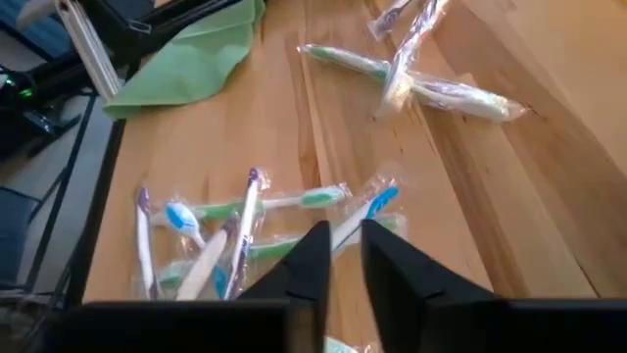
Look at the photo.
**Give the straight-line distance between the toothbrush at <181, 220> and the tool tip.
(1) 82 mm
(2) 174 mm**
2

